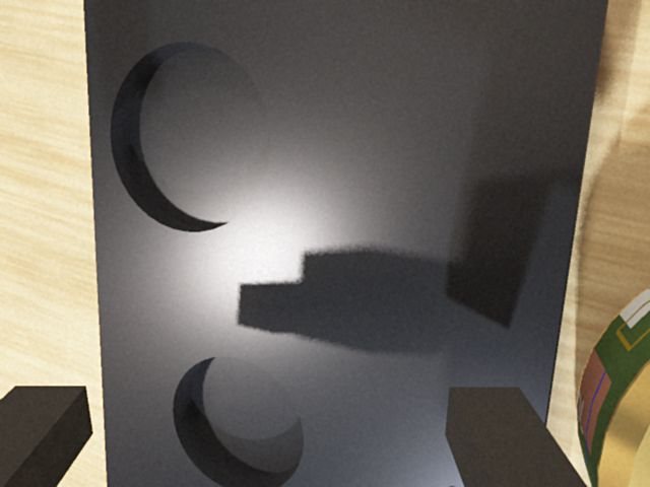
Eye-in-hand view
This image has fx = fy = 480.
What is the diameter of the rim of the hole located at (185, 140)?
1.9 in.

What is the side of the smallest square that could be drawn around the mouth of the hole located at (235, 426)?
1.6 in.

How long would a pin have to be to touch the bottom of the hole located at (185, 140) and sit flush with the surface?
0.3 in.

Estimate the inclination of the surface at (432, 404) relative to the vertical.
90 deg.

